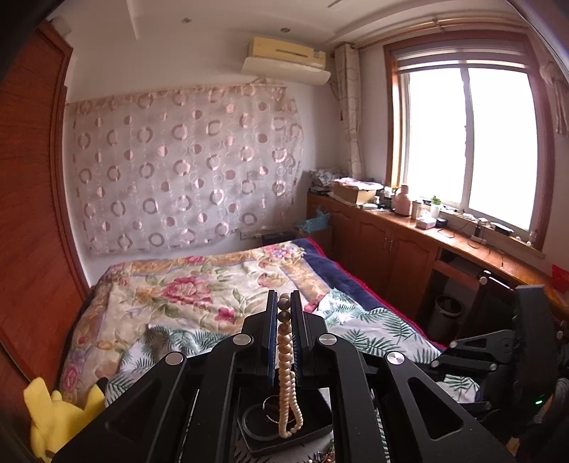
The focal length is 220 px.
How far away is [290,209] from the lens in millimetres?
2266

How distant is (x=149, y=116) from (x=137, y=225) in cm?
98.7

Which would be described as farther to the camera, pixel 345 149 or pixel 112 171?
pixel 345 149

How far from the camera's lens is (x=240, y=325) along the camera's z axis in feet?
2.742

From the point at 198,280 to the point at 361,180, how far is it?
1712 millimetres

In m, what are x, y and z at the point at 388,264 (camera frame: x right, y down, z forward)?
(0.777, 0.160, 1.486)

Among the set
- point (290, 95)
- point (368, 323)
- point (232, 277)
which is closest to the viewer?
point (368, 323)

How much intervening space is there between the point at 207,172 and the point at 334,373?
199.5 centimetres

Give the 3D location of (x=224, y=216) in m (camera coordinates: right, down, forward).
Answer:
(-0.567, -0.252, 2.028)

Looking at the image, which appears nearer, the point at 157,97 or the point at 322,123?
the point at 157,97

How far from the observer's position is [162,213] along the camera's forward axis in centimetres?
174.7

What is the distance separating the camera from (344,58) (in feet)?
5.156

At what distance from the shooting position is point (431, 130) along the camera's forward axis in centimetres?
138.4

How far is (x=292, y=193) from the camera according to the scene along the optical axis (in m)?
2.221

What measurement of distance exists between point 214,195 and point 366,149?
1546 millimetres

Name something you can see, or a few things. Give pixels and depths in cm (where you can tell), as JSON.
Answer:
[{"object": "cream bead necklace", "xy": [286, 356]}, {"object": "floral blanket", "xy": [185, 285], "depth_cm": 108.0}, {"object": "black tray", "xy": [256, 442]}]

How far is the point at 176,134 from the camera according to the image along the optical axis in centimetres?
155.8

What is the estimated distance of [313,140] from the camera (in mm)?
2119
